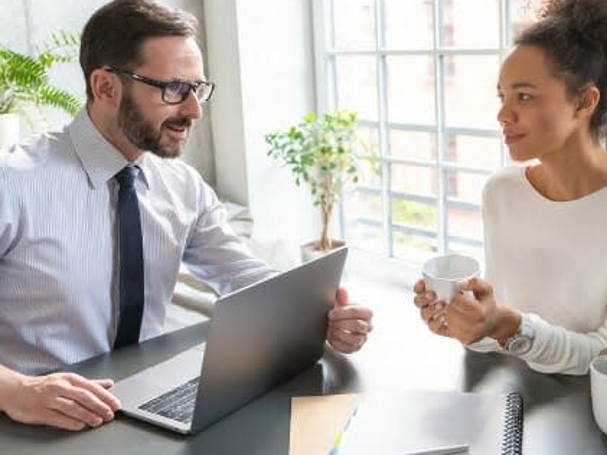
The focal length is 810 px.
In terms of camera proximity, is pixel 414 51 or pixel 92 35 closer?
pixel 92 35

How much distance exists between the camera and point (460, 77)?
2.90m

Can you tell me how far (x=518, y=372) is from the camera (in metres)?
1.28

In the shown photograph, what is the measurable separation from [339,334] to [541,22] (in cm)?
75

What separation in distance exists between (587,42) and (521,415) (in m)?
0.82

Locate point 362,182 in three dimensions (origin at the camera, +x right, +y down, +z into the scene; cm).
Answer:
(25, -19, 344)

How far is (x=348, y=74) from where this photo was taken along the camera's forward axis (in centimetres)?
340

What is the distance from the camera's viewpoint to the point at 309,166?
124 inches

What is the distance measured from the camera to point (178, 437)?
1136 mm

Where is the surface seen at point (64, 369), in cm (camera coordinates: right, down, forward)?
(-41, 24, 145)

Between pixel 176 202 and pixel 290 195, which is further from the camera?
pixel 290 195

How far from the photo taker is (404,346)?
1.43 m

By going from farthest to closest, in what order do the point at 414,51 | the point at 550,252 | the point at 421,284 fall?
the point at 414,51 > the point at 550,252 > the point at 421,284

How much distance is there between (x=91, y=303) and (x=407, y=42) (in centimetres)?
187

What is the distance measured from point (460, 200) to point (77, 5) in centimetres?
158

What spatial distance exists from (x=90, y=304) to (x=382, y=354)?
0.61 m

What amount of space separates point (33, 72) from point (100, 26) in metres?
0.91

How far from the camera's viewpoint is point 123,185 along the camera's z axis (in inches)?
66.8

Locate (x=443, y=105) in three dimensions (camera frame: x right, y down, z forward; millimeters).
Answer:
(519, -452, 2981)

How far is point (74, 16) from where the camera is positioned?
3.06 m

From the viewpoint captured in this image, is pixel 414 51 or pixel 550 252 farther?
pixel 414 51

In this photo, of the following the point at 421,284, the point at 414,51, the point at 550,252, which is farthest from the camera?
the point at 414,51

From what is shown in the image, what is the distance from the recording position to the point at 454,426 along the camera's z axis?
1074 millimetres
